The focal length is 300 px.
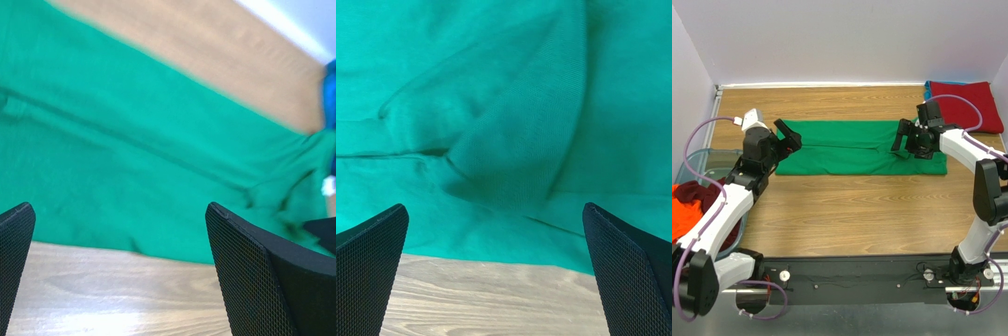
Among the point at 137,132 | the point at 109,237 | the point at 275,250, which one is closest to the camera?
the point at 275,250

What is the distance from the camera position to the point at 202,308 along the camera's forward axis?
0.38 meters

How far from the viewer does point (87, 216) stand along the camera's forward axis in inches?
11.83

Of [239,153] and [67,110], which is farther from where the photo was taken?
[239,153]

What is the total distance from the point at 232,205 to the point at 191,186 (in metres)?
0.08

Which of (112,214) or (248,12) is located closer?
(112,214)

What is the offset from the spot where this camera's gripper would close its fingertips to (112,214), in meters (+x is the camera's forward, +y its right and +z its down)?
(0.171, -0.036, 0.029)

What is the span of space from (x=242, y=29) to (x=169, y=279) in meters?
0.41

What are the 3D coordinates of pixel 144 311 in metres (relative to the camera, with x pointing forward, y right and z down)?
(0.328, -0.027, 0.157)

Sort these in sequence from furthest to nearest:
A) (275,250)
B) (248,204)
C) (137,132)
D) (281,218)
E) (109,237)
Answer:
(281,218) > (248,204) > (137,132) > (109,237) > (275,250)

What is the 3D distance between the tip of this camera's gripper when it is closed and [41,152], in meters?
0.17

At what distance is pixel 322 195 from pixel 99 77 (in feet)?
1.50

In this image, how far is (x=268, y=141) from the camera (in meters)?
0.51

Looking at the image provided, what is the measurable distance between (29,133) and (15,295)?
0.633 feet

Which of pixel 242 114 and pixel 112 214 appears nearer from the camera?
pixel 112 214

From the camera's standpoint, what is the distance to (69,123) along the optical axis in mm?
303

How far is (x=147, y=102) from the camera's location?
367 mm

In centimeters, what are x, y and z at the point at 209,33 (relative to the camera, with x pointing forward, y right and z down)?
(46.0, 6.0, -20.0)

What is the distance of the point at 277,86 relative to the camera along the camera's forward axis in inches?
21.75

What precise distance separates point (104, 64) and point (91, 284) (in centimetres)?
23.8

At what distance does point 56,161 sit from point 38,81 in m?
0.08

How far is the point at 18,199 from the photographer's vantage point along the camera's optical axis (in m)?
0.26

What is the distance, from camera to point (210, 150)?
423 mm

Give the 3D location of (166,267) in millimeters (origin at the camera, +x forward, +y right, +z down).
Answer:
(355, -3, 117)

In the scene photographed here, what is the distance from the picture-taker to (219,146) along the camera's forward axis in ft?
1.43

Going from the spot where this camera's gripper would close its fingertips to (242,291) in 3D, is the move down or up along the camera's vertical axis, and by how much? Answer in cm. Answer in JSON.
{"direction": "down", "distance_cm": 2.1}

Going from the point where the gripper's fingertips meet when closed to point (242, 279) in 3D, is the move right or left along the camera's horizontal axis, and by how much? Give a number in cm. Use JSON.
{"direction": "right", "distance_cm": 4.9}
